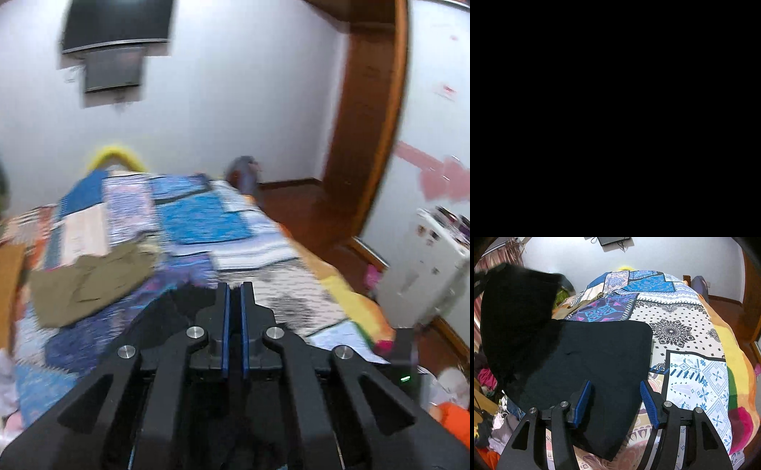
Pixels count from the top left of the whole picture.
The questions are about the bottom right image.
Prompt: From where this photo was taken, how far away is the bedspread located at (689, 323)?
a) 21.0 cm
b) 33.2 cm
Response: a

Prompt: Depth estimate for pixel (591, 268), please.
a) 80.7 cm
b) 119.7 cm
Response: b

Prompt: how far away is the black pants located at (603, 351) from the camera in this shot
a) 15.2 cm
b) 8.8 cm
c) 26.3 cm
Response: a

Prompt: Tell me the distance from the camera to pixel (676, 356).
a) 15.7 cm
b) 31.9 cm
Response: a

Prompt: Quick sanity check: pixel (650, 318) more than 12 cm out from the camera?
a) Yes
b) No
Response: a

